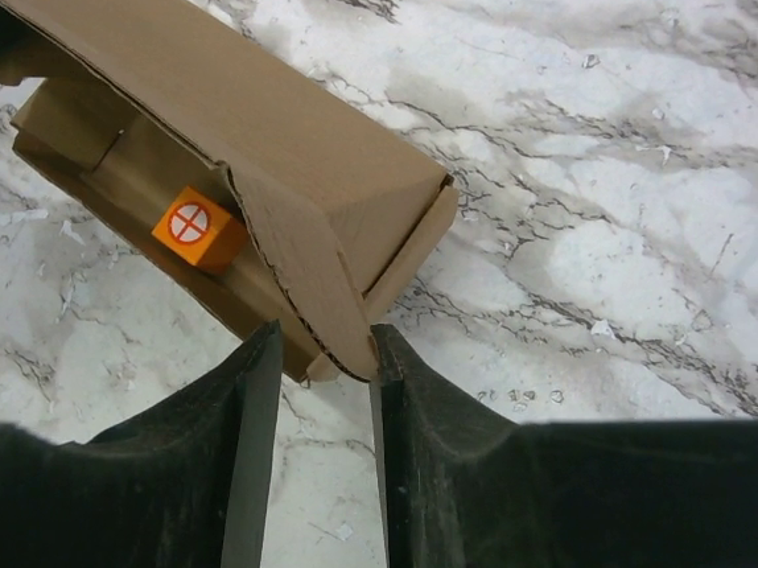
the box at <156, 101> L/R:
left
the box at <156, 101> camera depth:
5 inches
